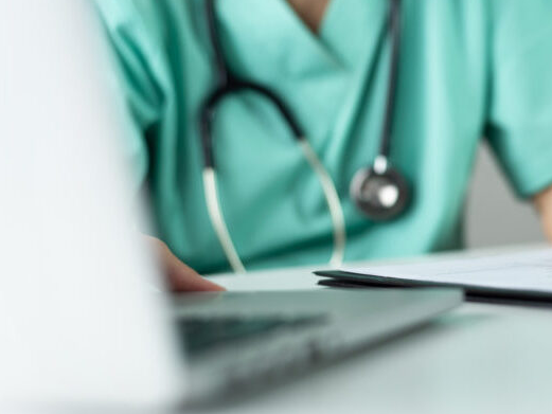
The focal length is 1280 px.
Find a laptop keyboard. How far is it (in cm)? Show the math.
Pixel: (233, 329)
Edge pixels: (180, 336), (326, 318)
Size in pixels = sqrt((326 - 180)^2 + (336 - 318)^2) = 147 px
Physical size ≈ 9.5 cm
Distance from the camera = focal length * physical size / size in pixels = 1280 * 9.5 / 147 = 82.7 cm
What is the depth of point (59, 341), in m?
0.745
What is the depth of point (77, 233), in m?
0.730
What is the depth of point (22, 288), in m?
0.741
